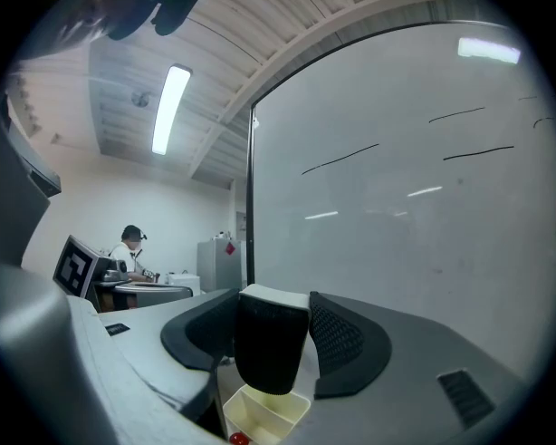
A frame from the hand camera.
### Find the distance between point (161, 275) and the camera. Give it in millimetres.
Its depth is about 1869 mm.

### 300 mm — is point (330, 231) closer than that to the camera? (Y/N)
Y.

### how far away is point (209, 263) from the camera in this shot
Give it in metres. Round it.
Somewhere near 2.04 m.

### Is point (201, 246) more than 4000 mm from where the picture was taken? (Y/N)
N.

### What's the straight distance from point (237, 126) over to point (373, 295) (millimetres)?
2327 mm

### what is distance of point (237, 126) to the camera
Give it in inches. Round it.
That's 69 in.

